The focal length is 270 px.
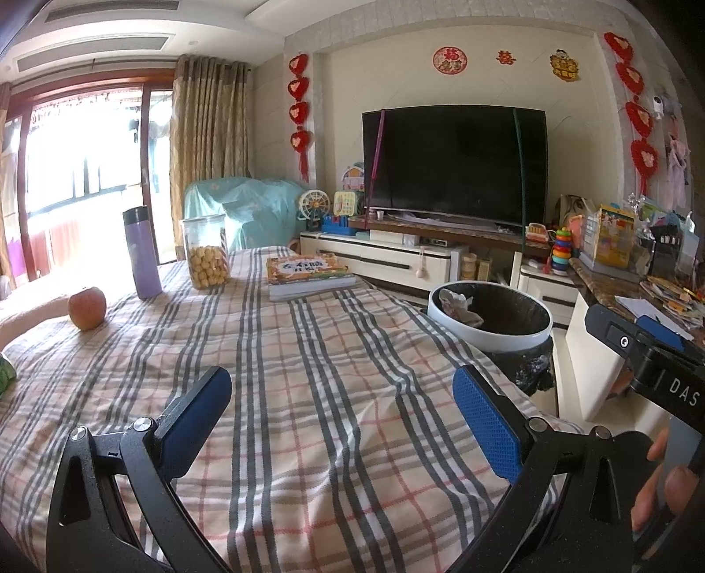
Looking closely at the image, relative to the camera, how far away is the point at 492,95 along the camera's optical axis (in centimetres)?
121.8

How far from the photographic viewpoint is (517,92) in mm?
1106

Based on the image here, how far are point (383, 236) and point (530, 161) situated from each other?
3.428 feet

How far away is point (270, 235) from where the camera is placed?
193.1 cm

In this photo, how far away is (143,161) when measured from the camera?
1871 mm

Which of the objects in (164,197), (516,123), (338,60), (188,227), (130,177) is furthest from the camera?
(130,177)

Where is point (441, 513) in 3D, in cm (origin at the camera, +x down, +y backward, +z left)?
(15.3, -13.0, -7.1)

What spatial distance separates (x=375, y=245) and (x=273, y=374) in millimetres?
1501

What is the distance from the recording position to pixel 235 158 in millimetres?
2528

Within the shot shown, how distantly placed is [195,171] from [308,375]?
8.711 feet

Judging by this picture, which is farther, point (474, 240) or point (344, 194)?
point (344, 194)

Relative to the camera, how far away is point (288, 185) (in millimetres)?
2120

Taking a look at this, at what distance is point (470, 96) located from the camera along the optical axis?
4.295ft

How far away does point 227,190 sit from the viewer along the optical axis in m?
2.15

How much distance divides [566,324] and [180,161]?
3.17 meters

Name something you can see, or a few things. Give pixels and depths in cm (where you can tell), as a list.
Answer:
- blown-out window [75, 163]
- plaid-clothed counter [309, 375]: 28.0 cm

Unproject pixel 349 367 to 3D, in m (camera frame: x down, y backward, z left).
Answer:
(0.086, -0.295, -0.011)

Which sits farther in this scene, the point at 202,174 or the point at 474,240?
the point at 202,174
